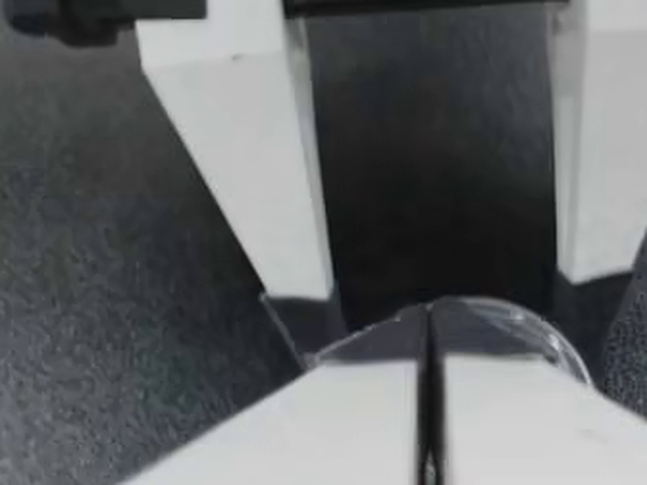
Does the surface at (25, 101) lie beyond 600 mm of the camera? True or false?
False
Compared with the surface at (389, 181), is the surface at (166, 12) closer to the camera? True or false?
True
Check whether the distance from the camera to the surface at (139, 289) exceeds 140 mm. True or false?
True
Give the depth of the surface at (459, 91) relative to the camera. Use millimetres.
286 mm
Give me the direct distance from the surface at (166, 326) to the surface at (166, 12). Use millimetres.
92 mm
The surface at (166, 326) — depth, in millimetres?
262 mm
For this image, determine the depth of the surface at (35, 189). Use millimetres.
285 mm
